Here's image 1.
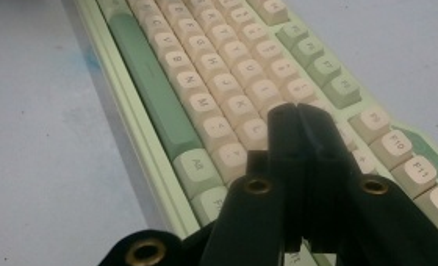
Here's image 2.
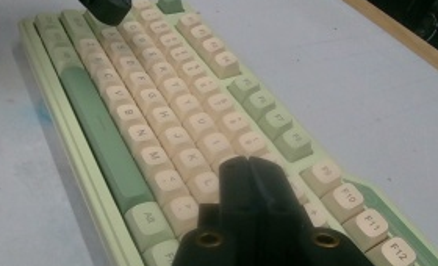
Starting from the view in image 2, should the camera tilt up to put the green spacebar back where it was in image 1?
no

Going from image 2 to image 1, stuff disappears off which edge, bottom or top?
top

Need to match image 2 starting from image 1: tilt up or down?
up

